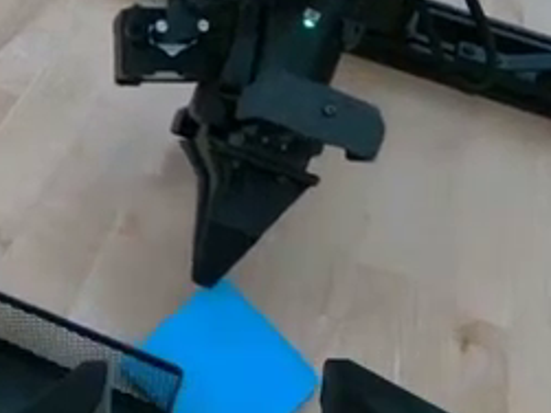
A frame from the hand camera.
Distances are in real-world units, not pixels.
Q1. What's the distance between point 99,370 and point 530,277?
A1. Close to 15.9 inches.

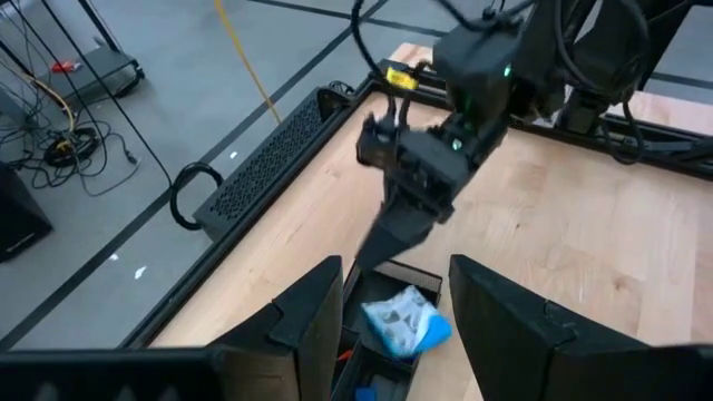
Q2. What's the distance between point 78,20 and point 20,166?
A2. Close to 64.2 inches.

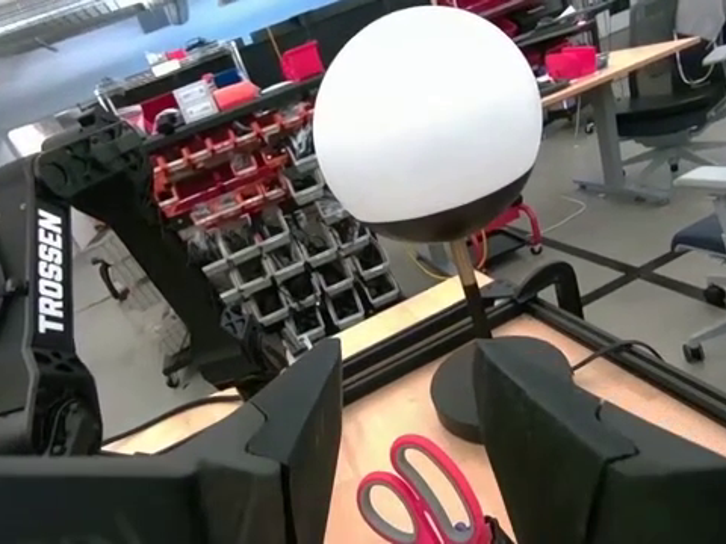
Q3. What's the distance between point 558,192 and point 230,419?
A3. Close to 140.3 inches.

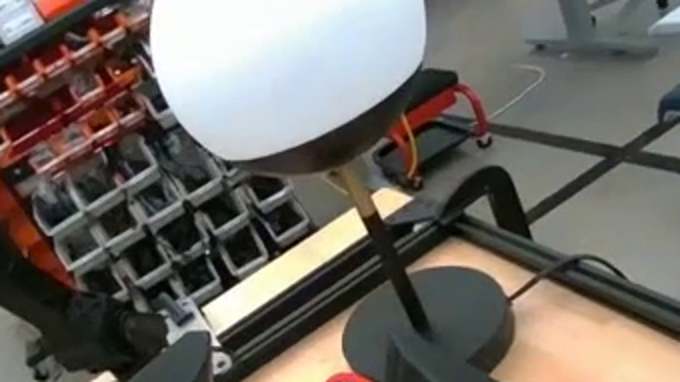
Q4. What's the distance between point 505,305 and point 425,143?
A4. Close to 92.2 inches.

